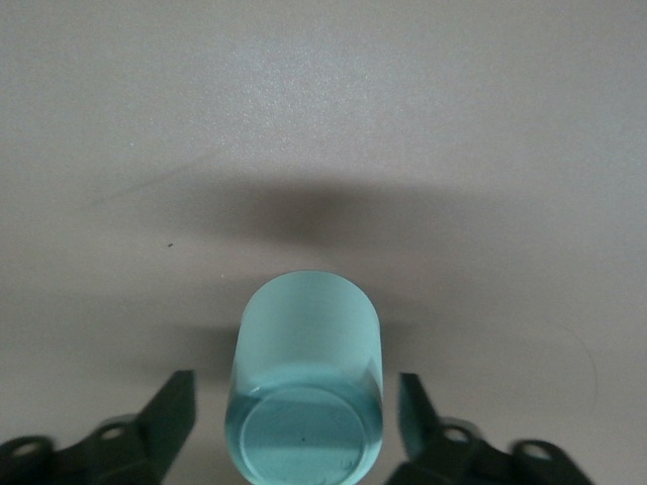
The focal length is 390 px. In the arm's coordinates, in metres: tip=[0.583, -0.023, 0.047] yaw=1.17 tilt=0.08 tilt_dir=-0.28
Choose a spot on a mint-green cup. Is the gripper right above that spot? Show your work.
Mint-green cup: pixel (306, 379)
Where the gripper would land: (300, 386)
Offset right in the image ≈ 0.004 m
Offset up in the image ≈ 0.021 m
Image right, in the arm's axes = (cos(yaw), sin(yaw)) = (cos(1.17), sin(1.17)) = (0.390, 0.921)
Image up, in the arm's axes = (-sin(yaw), cos(yaw)) = (-0.921, 0.390)
Move = offset right × image right + offset up × image up = 0.004 × (0.390, 0.921) + 0.021 × (-0.921, 0.390) = (-0.018, 0.012) m
Target = tip + move = (0.583, -0.023) + (-0.018, 0.012) = (0.565, -0.011) m
Distance to move = √((-0.018)² + 0.012²) = 0.022 m
Lined up (within 0.02 m)? 0.022 ≥ 0.02, so no
